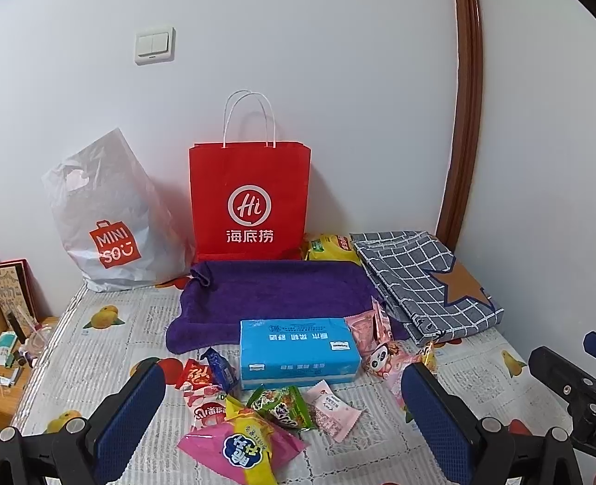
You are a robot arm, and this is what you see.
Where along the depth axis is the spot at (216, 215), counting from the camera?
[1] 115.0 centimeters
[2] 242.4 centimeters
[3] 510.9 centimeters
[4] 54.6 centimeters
[4] 54.6 centimeters

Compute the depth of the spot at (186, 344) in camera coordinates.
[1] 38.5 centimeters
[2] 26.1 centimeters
[1] 38.5 centimeters

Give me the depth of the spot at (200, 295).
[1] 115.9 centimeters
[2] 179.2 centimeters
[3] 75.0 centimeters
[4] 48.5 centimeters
[4] 48.5 centimeters

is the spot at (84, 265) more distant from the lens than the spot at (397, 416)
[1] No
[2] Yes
[2] Yes

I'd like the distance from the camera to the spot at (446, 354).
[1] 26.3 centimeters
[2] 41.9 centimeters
[2] 41.9 centimeters

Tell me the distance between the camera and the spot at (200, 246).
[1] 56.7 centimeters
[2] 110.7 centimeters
[1] 56.7 centimeters

